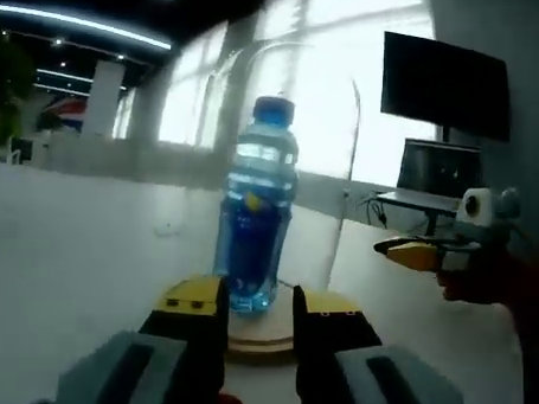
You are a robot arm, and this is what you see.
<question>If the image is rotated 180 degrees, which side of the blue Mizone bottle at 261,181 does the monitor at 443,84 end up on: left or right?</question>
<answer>Left</answer>
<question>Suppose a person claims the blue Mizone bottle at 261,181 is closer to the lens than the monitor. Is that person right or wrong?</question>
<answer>Right</answer>
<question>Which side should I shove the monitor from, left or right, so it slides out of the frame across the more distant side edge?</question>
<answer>Right</answer>
